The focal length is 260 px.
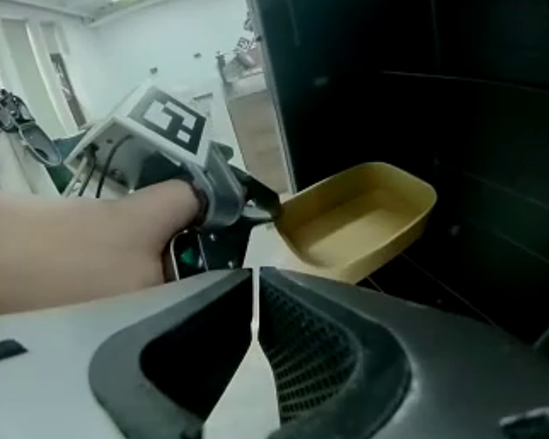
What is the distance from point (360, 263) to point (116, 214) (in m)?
0.192

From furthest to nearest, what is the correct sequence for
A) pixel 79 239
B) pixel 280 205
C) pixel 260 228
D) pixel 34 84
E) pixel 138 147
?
1. pixel 34 84
2. pixel 260 228
3. pixel 280 205
4. pixel 138 147
5. pixel 79 239

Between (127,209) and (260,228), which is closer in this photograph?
(127,209)

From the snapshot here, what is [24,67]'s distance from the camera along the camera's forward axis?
7.537 ft

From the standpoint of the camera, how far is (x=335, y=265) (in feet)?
0.925

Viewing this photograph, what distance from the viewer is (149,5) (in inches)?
140.24

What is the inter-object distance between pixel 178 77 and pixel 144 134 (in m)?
5.587

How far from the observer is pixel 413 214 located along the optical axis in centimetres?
29.4

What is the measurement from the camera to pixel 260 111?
1036 mm

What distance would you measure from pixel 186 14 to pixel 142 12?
36.70 inches

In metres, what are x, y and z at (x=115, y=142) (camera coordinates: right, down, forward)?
(-0.103, -0.045, 0.143)

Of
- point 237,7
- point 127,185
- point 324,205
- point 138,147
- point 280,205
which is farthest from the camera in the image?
point 237,7

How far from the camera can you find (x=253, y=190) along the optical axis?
0.781ft

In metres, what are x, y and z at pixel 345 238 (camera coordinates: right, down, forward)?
(0.082, 0.023, 0.305)

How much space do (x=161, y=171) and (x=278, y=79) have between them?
204 millimetres

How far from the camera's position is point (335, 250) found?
0.297 m

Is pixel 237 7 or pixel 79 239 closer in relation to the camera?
pixel 79 239

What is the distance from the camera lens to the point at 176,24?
12.883ft

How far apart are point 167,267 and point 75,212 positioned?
6.5 centimetres

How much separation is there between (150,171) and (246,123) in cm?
96.1

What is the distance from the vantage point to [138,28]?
3771mm

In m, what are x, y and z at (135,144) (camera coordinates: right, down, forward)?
(-0.088, -0.044, 0.144)

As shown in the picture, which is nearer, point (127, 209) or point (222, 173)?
point (127, 209)
